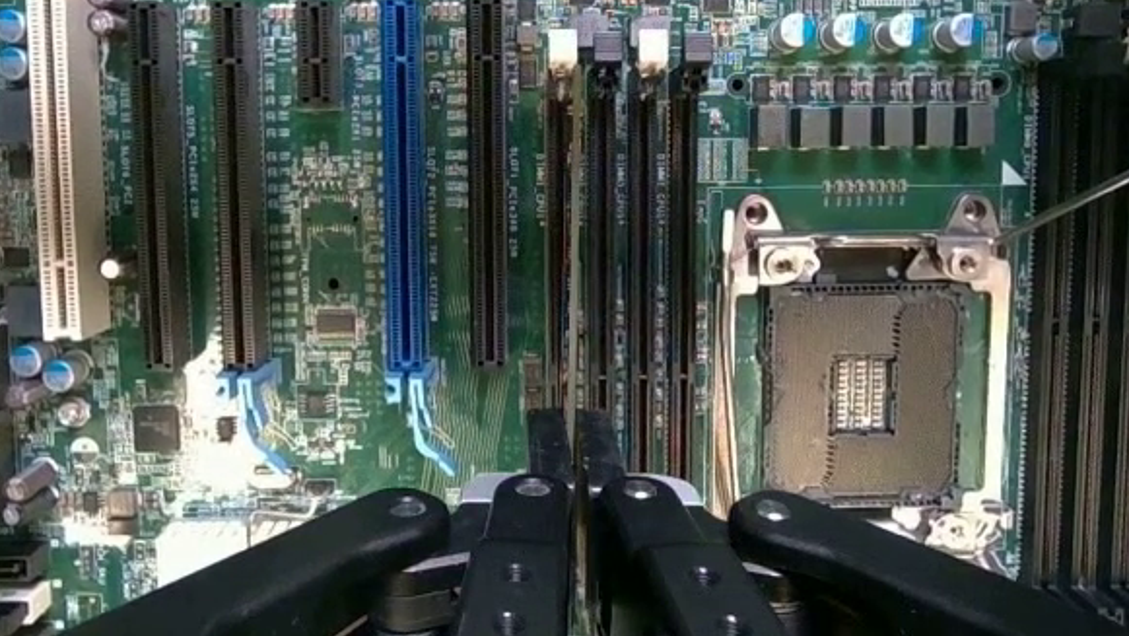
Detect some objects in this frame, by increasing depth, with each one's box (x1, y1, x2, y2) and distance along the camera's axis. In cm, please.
- black expansion slot: [212, 2, 270, 370], 18.0 cm
- black expansion slot: [293, 0, 342, 109], 18.0 cm
- black expansion slot: [128, 0, 196, 370], 18.2 cm
- black memory slot: [626, 80, 657, 473], 18.6 cm
- black memory slot: [667, 70, 701, 480], 18.8 cm
- black memory slot: [544, 82, 571, 406], 18.8 cm
- black memory slot: [583, 66, 618, 412], 19.2 cm
- black memory slot: [1071, 89, 1119, 582], 19.2 cm
- black memory slot: [1026, 84, 1080, 583], 19.4 cm

